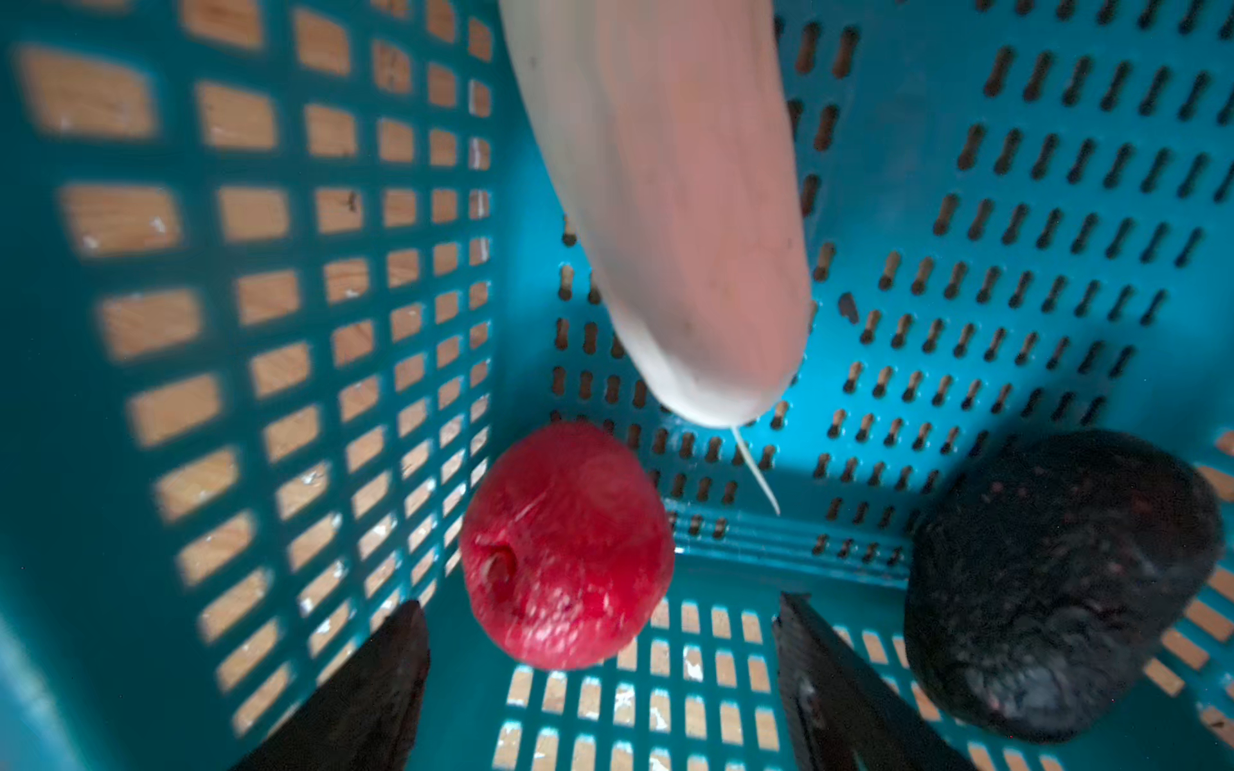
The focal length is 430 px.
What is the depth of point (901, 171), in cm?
11.2
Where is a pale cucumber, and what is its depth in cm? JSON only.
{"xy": [673, 200], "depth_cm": 7.6}
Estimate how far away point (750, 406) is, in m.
0.096
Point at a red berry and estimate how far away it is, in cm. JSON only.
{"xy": [567, 543], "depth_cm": 10.0}
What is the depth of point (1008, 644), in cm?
11.1
